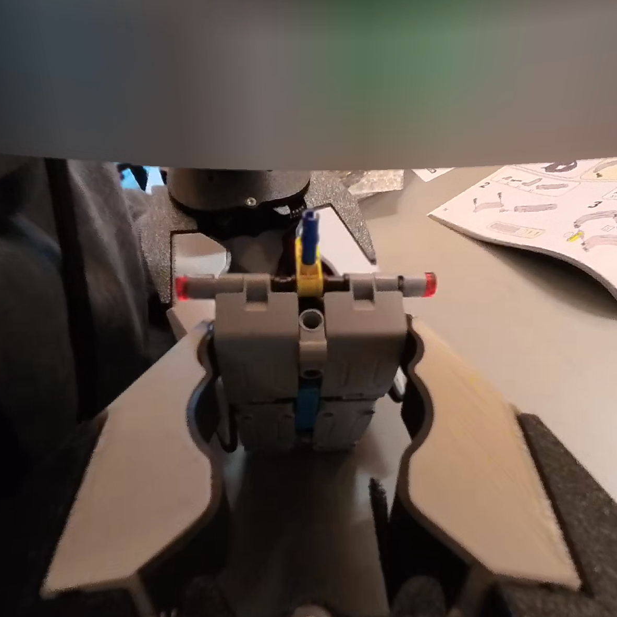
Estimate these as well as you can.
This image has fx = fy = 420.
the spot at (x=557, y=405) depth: 18.5cm.
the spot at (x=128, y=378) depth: 22.1cm.
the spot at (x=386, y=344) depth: 12.4cm.
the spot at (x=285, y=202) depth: 21.7cm.
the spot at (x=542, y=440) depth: 8.1cm.
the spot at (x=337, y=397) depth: 14.5cm.
